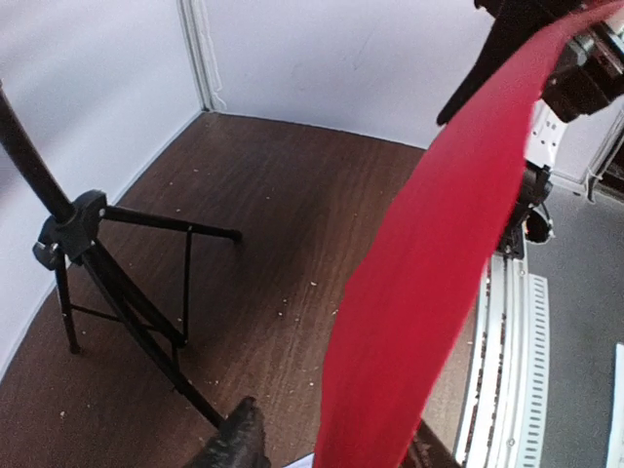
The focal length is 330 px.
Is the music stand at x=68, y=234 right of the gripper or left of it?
The music stand at x=68, y=234 lies to the gripper's left.
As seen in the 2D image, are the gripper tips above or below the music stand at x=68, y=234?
The gripper tips appear below the music stand at x=68, y=234 in the 2D image.
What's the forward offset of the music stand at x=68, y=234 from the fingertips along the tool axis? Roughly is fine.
The forward distance from the fingertips along the gripper's axis to the music stand at x=68, y=234 is 11 cm.
